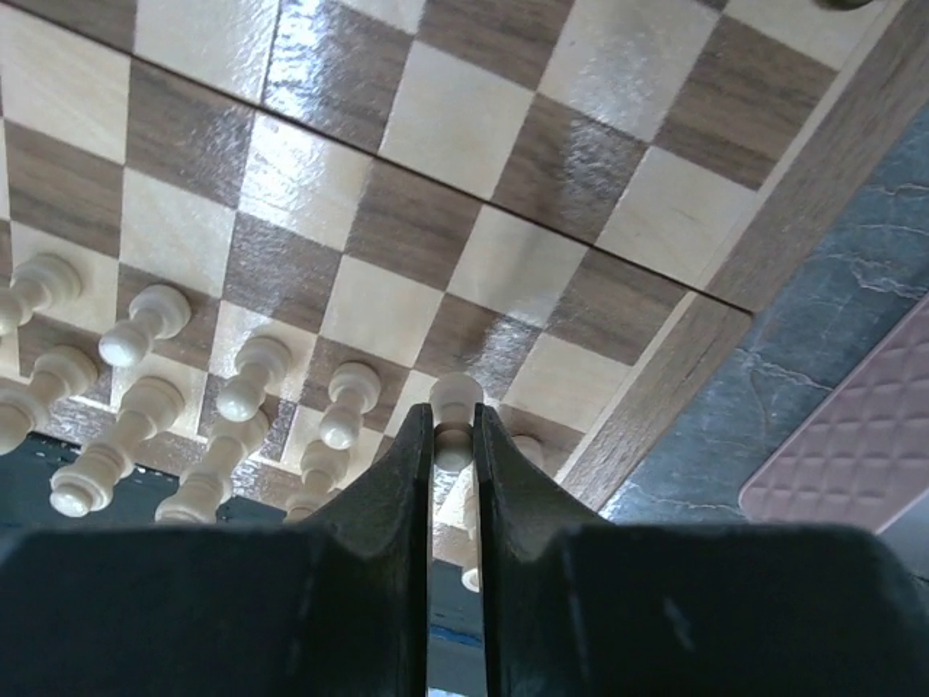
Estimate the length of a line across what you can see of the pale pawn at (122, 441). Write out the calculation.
Real span ≈ 4.9 cm
Endpoints: (61, 512), (172, 385)
Span in pixels = √((172 - 61)² + (512 - 385)²) = 169 px
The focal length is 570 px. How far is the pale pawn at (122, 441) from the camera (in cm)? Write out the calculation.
Distance = focal length × real span / span in pixels = 570 × 4.9 / 169 = 16.5 cm
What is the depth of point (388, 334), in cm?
17.2
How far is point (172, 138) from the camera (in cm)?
14.4
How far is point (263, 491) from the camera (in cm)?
21.6
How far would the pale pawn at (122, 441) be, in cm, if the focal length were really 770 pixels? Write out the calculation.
Distance = focal length × real span / span in pixels = 770 × 4.9 / 169 = 22.3 cm
